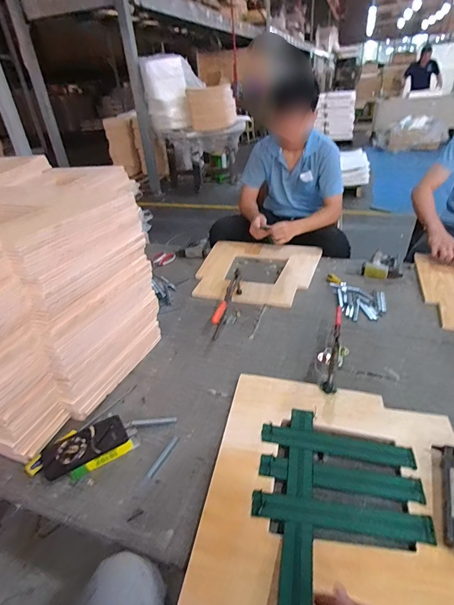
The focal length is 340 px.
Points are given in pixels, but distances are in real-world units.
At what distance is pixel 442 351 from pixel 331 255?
694 millimetres

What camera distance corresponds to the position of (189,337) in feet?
3.565

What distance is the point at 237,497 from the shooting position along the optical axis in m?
0.635

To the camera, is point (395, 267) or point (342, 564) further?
point (395, 267)

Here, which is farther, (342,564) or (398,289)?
(398,289)

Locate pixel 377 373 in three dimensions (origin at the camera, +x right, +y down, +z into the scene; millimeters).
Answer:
(390, 184, 891)

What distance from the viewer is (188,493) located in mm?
667

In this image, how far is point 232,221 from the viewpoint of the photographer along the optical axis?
66.35 inches

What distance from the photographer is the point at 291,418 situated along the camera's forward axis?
2.533 feet

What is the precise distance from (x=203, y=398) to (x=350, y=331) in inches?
19.23

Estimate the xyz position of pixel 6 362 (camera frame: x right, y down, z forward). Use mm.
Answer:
(-412, 112, 643)

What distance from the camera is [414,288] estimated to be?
119.4cm

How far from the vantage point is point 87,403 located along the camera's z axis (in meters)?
0.826

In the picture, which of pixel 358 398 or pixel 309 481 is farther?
pixel 358 398

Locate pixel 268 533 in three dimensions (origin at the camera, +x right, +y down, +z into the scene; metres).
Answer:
(0.070, 0.388, 0.576)

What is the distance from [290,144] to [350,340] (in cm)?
101.2

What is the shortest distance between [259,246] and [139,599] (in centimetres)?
130.0

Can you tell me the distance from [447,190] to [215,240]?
1.077 m

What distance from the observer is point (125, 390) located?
0.901 metres

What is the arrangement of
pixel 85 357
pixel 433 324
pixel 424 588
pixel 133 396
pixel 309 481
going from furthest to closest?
pixel 433 324 > pixel 133 396 > pixel 85 357 > pixel 309 481 > pixel 424 588

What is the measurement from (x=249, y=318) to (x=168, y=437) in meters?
0.494

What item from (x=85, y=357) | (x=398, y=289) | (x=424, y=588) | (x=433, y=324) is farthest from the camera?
(x=398, y=289)

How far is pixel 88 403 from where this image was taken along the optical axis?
0.832m
